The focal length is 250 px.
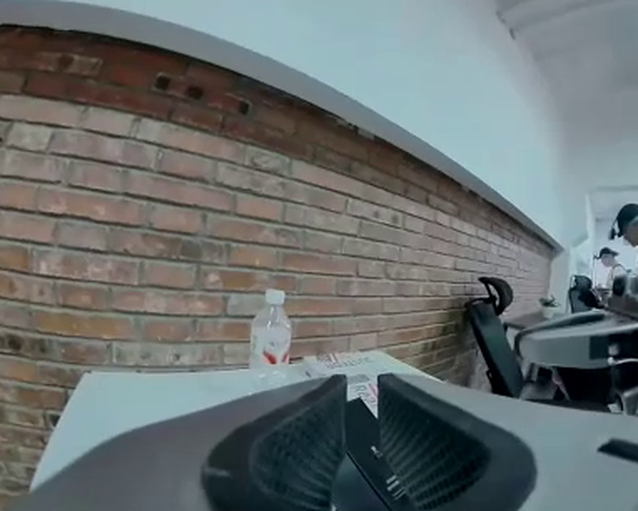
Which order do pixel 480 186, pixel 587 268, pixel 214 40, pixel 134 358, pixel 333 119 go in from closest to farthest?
pixel 214 40 < pixel 134 358 < pixel 333 119 < pixel 480 186 < pixel 587 268

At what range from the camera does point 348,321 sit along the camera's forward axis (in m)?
0.745

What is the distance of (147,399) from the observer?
0.402 meters

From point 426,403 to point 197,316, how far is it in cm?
57.4

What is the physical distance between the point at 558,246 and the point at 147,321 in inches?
115.12

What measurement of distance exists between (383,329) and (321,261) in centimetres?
34.1

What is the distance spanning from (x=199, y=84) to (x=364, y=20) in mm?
471

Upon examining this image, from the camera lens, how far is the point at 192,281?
1.775 ft

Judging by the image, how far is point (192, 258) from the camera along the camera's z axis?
0.539 meters

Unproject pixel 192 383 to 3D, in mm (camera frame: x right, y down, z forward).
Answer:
(-277, 272, 495)

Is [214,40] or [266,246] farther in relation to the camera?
[266,246]

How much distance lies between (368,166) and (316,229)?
273 millimetres

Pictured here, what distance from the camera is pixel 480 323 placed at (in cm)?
80.9

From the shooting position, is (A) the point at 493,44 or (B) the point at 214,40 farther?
(A) the point at 493,44

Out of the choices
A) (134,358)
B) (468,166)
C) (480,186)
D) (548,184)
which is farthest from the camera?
(548,184)

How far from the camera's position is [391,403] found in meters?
0.091

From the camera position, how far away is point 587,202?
1.892 m

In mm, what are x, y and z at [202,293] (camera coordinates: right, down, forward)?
(-261, 84, 552)

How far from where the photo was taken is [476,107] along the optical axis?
2.700 feet

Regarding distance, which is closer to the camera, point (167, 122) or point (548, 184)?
point (167, 122)

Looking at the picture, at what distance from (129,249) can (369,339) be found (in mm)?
702

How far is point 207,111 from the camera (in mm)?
527

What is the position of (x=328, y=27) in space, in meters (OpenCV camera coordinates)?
(0.003, -0.554, 0.492)
